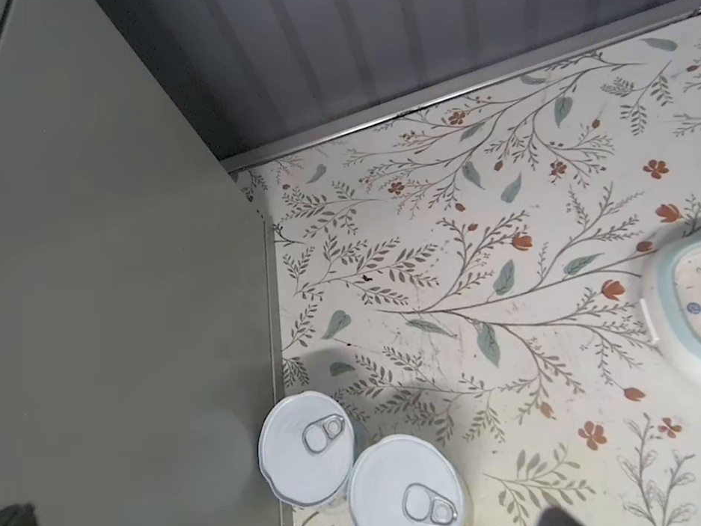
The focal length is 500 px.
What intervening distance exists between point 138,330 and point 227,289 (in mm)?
128

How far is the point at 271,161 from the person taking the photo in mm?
583

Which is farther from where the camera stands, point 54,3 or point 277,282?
point 277,282

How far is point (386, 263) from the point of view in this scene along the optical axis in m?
0.48

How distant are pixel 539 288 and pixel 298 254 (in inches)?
8.80

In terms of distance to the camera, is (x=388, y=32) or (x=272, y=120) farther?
(x=272, y=120)

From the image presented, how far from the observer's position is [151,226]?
0.30m

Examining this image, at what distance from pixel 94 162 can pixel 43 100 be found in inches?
1.57

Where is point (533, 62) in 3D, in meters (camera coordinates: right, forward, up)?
(0.180, 0.536, 0.191)

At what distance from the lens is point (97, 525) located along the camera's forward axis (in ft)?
0.68

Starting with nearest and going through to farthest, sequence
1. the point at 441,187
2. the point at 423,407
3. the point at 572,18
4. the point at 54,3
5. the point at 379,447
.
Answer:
the point at 54,3 → the point at 379,447 → the point at 423,407 → the point at 441,187 → the point at 572,18

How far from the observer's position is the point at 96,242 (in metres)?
0.24

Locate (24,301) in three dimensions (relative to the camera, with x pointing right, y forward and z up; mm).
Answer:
(-135, 192, -15)

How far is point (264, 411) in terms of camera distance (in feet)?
1.34

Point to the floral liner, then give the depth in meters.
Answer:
(562, 183), 0.469 meters

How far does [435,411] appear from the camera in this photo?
0.41 metres

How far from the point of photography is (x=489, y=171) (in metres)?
0.49

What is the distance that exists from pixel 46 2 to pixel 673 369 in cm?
45.4
